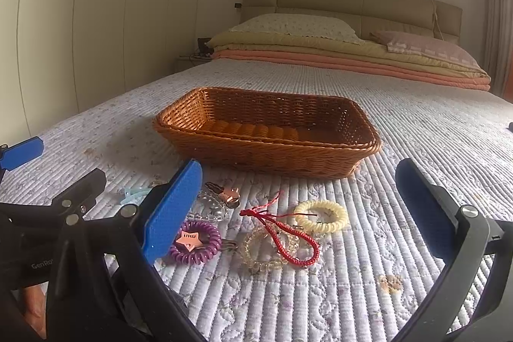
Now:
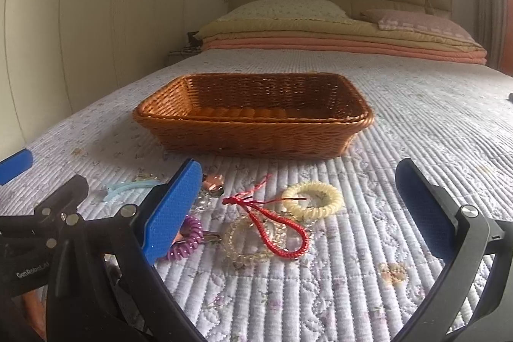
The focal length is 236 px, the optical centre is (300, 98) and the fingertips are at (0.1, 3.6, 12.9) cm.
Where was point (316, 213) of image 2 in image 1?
[325, 228]
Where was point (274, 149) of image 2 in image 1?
[286, 168]
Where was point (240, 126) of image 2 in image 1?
[259, 145]
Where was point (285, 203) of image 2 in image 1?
[297, 218]
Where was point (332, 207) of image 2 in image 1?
[339, 224]
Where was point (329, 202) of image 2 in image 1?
[337, 219]
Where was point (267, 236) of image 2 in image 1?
[281, 246]
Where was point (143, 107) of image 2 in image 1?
[163, 117]
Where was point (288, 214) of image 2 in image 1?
[299, 228]
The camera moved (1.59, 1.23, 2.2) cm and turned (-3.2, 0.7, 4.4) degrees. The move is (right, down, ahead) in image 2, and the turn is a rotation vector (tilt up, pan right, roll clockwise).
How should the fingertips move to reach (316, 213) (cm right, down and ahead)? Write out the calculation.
In image 1: (325, 228)
Lens distortion: too large to triangulate
Estimated depth ≈ 18.2 cm
Right of the camera ≈ 1.4 cm
Down from the camera ≈ 9.7 cm
From the fingertips = (right, down, depth) - fingertips = (1.4, 9.7, 18.2) - (0.1, 3.6, 12.9) = (1.3, 6.1, 5.3) cm
Between the fingers? no
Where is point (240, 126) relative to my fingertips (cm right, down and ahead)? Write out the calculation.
In image 1: (259, 145)
Lens distortion: small
Without the rotation = (259, 145) rotated by (3.2, -0.7, -4.4) degrees = (260, 135)
Shift in x = 260 - 240 = 20 px
Pixels from centre = 260 - 300 = -40 px
Depth = (focal length × move right - pixels from centre × move ahead) / shift = (236 × 1.59 - (-40) × 2.2) / 20 = (375.24 - (-88)) / 20 = 463.24 / 20 = 23.2 cm
Right of the camera = (x - centre x) × depth / focal length = (240 - 300) × 23.2 / 236 = -5.9 cm
Down from the camera = (y - centre y) × depth / focal length = (126 - 98) × 23.2 / 236 = 2.8 cm
From the fingertips = (right, down, depth) - fingertips = (-5.9, 2.8, 23.2) - (0.1, 3.6, 12.9) = (-6.0, -0.8, 10.3) cm
Between the fingers? no
